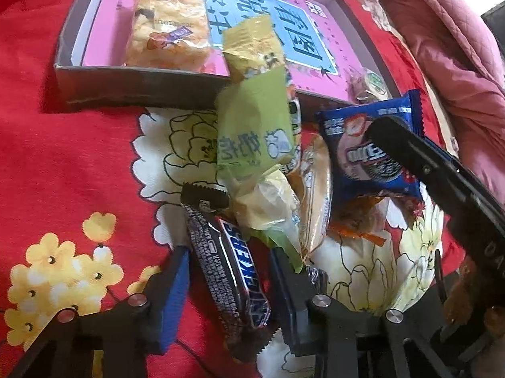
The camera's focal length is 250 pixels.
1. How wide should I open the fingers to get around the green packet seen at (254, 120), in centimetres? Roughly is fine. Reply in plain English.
The width of the green packet seen at (254, 120) is 3cm.
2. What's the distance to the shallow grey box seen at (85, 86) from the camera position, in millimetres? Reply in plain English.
In camera coordinates, the shallow grey box seen at (85, 86) has a depth of 98mm.
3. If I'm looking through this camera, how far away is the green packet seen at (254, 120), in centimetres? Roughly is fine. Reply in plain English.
From the lens, the green packet seen at (254, 120) is about 10cm away.
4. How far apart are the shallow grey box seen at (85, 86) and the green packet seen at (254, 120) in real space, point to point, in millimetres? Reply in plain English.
The shallow grey box seen at (85, 86) and the green packet seen at (254, 120) sit about 85mm from each other.
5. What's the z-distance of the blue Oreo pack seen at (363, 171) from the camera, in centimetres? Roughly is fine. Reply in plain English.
In camera coordinates, the blue Oreo pack seen at (363, 171) has a depth of 13cm.
